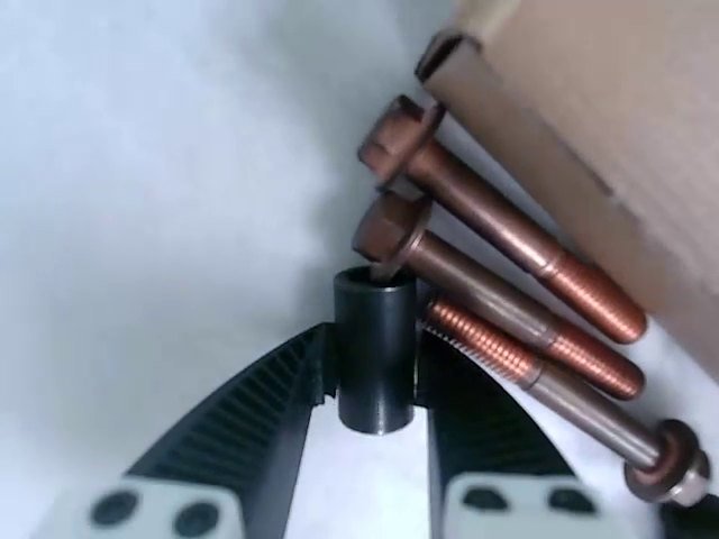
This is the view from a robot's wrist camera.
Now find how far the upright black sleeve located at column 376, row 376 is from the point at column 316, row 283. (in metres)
0.025 metres.

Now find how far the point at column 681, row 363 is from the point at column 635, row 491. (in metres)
0.030 metres.

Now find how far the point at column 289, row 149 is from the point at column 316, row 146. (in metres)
0.006 metres.

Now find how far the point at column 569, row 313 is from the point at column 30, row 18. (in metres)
0.126 metres.

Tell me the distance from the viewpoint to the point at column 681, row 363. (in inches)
4.4 inches.

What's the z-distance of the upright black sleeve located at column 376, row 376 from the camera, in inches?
3.9 inches.

